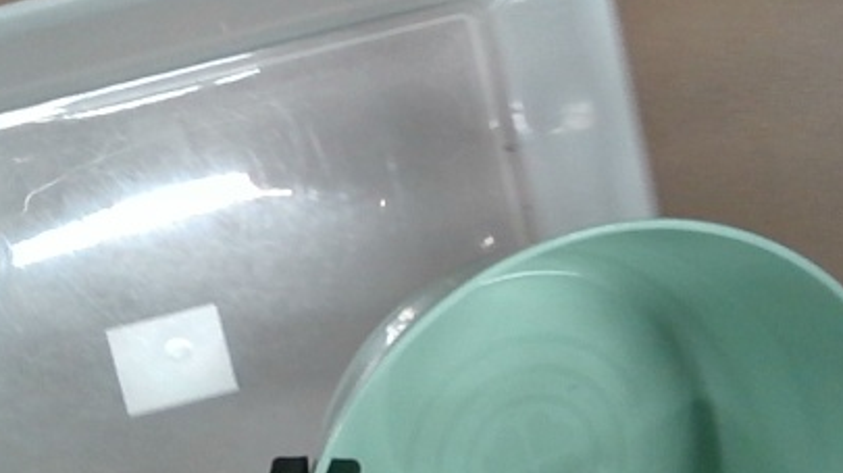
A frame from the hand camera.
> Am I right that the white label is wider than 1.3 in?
Yes.
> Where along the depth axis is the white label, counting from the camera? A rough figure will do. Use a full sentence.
The camera is separated from the white label by 13 in.
